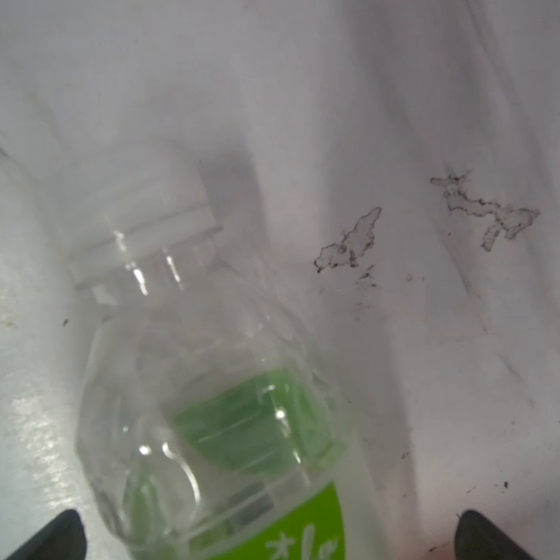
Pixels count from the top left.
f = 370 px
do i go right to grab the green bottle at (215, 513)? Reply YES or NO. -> NO
